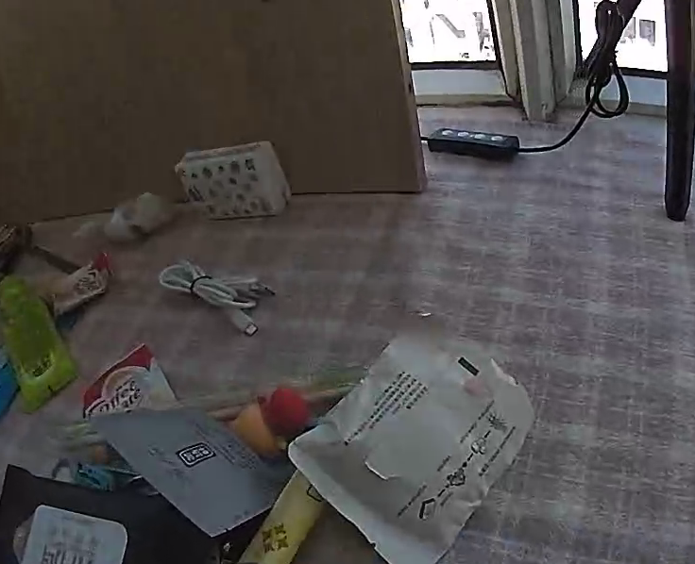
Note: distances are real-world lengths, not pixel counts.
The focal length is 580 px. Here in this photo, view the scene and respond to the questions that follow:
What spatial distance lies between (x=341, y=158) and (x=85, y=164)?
24.9cm

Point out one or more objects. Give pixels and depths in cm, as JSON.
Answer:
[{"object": "white paper pouch", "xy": [419, 442], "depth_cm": 22.2}]

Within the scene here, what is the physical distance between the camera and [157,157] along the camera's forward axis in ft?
1.51

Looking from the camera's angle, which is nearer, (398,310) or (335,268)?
(398,310)

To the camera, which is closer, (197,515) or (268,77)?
(197,515)

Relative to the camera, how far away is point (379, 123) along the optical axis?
1.238 ft

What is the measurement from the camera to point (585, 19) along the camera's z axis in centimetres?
41.1

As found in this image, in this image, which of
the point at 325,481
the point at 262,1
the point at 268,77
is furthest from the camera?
the point at 268,77

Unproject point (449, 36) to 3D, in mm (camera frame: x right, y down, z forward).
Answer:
(85, -219, 473)

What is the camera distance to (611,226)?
0.33 m

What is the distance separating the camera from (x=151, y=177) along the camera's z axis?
473 mm

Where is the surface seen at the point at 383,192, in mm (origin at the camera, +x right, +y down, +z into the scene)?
(25, -63, 407)

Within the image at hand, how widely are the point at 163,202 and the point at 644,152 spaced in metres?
0.36

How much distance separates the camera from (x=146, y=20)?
38.9 cm

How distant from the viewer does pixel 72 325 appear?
0.40 meters

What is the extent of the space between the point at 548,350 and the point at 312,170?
219 mm

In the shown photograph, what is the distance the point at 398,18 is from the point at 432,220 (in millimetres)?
134

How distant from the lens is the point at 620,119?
1.377ft
